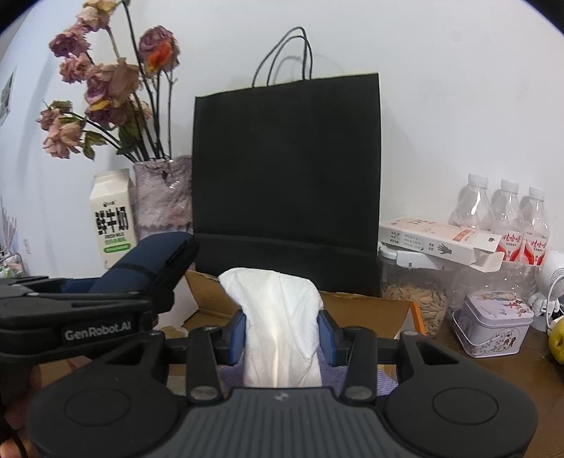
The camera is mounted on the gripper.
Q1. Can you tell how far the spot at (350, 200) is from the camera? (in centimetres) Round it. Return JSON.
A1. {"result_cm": 28}

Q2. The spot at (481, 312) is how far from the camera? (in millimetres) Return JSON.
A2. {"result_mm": 255}

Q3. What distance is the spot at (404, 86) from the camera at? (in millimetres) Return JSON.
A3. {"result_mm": 303}

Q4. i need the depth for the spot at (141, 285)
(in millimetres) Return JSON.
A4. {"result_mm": 163}

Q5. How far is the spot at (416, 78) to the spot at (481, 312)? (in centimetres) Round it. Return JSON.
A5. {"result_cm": 34}

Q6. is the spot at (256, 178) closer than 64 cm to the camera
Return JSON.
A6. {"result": true}

